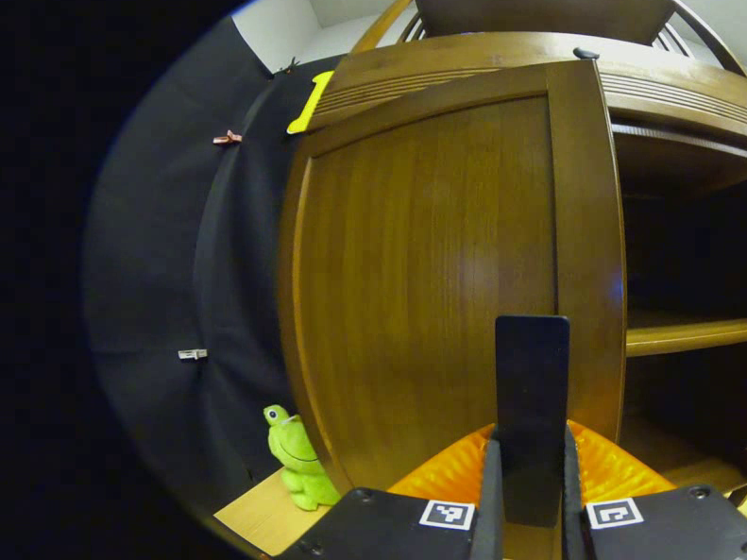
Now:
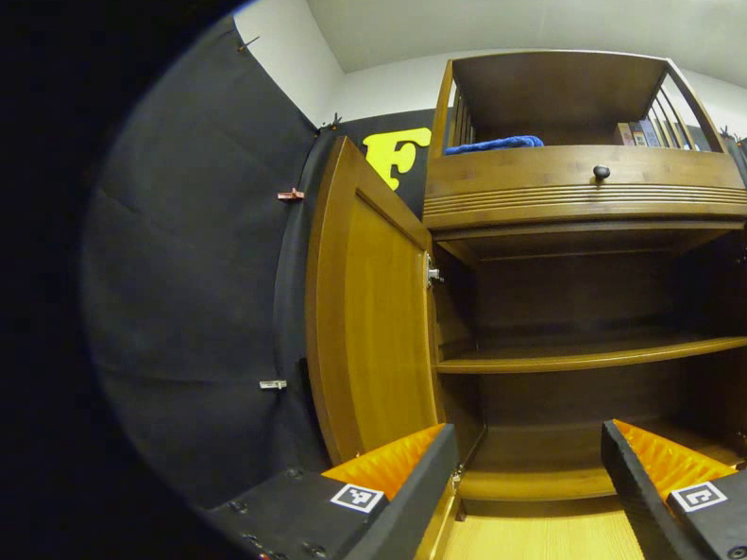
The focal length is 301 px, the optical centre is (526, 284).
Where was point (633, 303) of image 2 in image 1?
hidden
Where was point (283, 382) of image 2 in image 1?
[203, 352]
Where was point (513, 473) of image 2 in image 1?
hidden
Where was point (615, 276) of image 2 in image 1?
hidden
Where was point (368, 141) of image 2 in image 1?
[317, 78]
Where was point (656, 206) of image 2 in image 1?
[669, 109]
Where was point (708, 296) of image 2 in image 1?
[718, 264]
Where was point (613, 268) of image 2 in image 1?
hidden
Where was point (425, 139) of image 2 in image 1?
hidden
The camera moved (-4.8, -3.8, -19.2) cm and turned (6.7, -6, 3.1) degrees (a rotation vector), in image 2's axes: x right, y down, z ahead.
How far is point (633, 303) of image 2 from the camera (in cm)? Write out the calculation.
Match in image 1: hidden, so can't triangulate
Depth by eye ~ 76.4 cm
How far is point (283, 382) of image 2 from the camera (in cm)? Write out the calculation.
Match in image 1: (203, 352)
Lens distortion: too large to triangulate
Depth by eye ~ 67.2 cm
